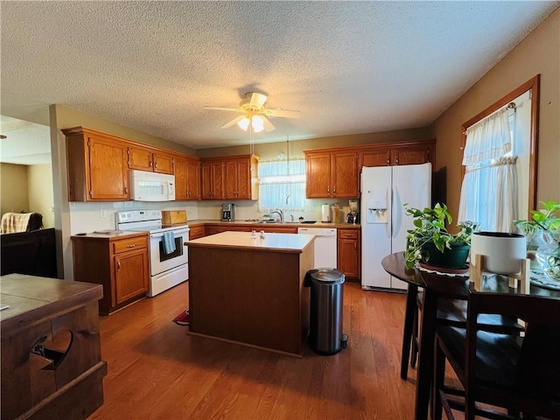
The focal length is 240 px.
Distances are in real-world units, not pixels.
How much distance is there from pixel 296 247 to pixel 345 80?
1.62 metres

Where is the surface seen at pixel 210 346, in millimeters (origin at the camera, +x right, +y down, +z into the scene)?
(-632, 1236, 2219)

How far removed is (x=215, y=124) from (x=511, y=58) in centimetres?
323

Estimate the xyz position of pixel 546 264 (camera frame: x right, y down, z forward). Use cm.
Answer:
(118, 24, 108)

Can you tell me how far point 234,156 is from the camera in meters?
4.78

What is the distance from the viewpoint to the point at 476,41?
175 centimetres

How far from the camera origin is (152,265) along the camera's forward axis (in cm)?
335

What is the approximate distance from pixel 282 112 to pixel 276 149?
2313mm

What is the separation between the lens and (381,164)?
3.85 metres

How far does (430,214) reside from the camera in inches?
56.6

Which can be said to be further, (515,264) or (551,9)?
(551,9)

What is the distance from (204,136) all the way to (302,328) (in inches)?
138

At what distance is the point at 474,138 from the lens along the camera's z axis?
2.34m

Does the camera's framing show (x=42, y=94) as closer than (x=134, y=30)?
No

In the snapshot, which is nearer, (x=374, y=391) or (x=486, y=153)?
(x=374, y=391)

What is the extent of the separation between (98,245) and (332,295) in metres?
2.73

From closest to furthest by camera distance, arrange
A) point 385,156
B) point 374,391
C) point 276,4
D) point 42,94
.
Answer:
point 276,4 → point 374,391 → point 42,94 → point 385,156

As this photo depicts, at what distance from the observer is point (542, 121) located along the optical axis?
5.17 feet

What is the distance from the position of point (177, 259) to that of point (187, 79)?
8.68 feet

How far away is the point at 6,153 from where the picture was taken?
508 centimetres

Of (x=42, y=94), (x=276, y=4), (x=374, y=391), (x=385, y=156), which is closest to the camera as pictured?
(x=276, y=4)

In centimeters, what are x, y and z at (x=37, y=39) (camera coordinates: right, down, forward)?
(-166, -117, 167)

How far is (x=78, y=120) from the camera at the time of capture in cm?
306
